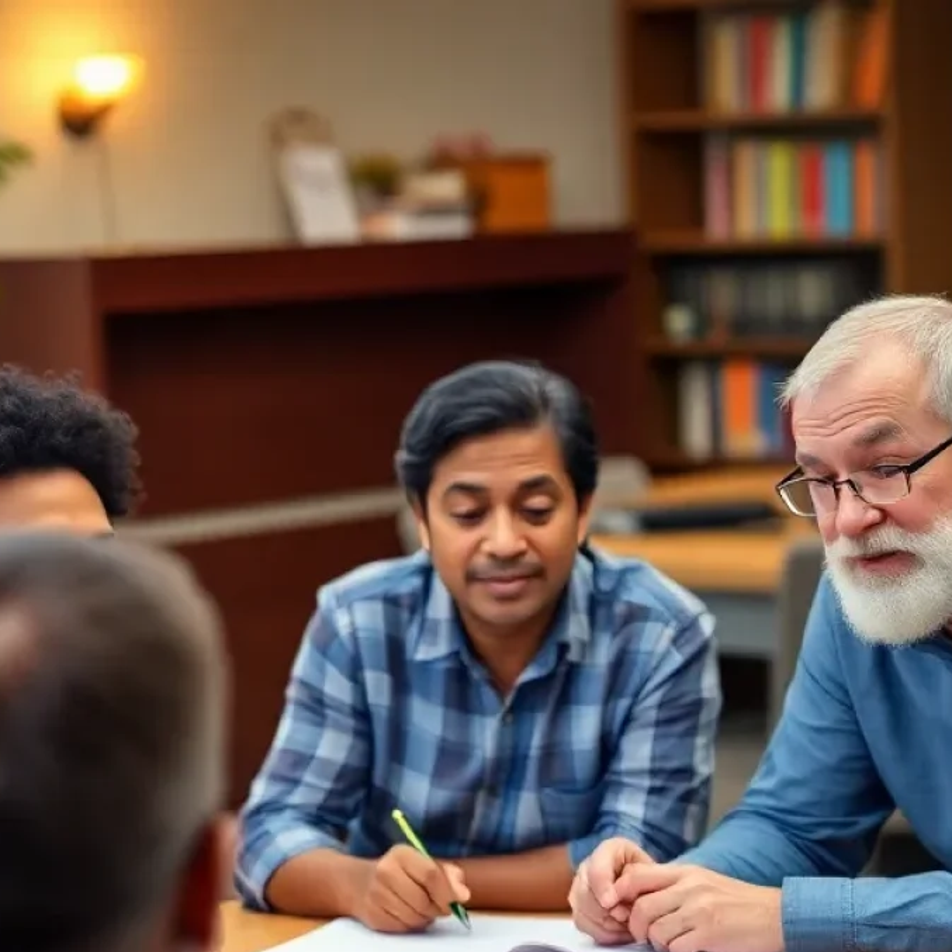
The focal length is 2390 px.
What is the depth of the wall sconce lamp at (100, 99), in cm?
622.7
